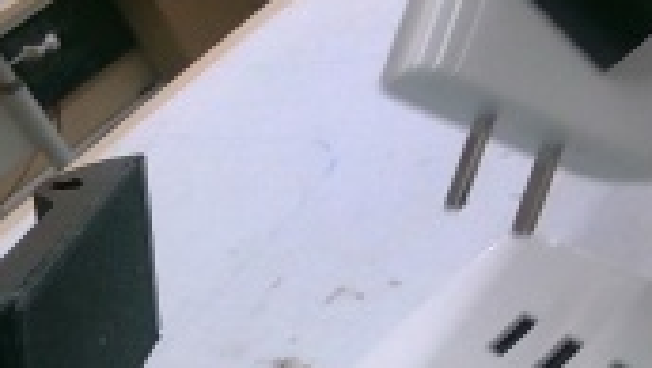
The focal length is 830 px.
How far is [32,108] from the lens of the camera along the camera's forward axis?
1.863 meters

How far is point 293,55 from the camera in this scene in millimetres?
497

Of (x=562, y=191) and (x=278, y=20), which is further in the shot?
(x=278, y=20)

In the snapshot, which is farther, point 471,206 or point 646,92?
point 471,206

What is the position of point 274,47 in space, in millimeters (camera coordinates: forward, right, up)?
(524, -32, 86)

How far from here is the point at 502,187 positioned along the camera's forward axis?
291mm

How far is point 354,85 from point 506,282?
233 millimetres

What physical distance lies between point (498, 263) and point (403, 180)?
0.117 metres

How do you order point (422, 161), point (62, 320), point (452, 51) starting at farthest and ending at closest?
point (422, 161) > point (452, 51) > point (62, 320)

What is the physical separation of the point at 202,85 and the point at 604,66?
42.3cm

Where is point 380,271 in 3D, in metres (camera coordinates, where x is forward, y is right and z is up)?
(0.282, 0.019, -0.030)

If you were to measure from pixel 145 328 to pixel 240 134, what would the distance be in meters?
0.338

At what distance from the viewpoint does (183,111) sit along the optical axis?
0.501m

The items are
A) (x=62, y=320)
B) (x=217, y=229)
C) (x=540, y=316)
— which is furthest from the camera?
(x=217, y=229)

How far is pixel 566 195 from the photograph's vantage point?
0.272 metres

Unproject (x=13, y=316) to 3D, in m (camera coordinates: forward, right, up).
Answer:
(0.071, -0.027, -0.011)

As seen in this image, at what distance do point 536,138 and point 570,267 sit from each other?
78mm

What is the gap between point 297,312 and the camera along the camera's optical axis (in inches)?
11.20

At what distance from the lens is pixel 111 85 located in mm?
2633

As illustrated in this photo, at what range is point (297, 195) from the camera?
0.354 meters

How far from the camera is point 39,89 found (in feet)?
8.109

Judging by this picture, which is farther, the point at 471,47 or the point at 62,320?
the point at 471,47

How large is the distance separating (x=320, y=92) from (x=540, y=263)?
0.800 ft
